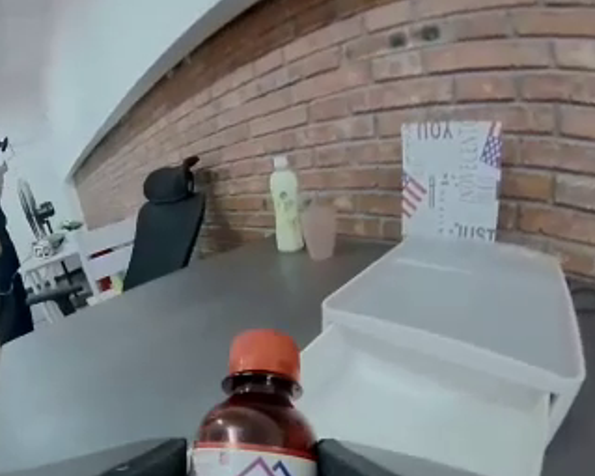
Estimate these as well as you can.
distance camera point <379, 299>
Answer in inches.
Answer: 10.6in.
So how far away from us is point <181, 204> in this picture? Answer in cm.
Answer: 104.5cm.
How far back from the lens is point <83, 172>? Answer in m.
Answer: 2.949m.
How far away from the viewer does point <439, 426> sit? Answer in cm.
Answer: 17.7cm.
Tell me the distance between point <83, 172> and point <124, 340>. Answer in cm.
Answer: 362.4cm.
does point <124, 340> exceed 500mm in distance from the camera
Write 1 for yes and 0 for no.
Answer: 0
